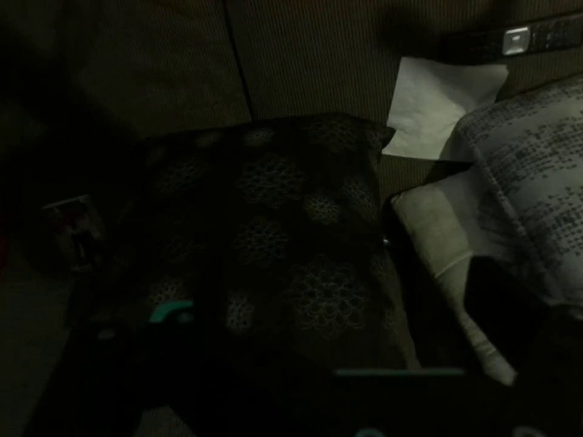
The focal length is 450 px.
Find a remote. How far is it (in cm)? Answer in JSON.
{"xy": [547, 34], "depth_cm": 63.7}
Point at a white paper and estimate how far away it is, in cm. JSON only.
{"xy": [433, 109], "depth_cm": 71.5}
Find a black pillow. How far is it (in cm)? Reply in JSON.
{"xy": [268, 230], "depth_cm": 56.7}
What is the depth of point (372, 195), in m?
0.647
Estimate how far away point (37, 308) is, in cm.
93.9
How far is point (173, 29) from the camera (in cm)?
71.8
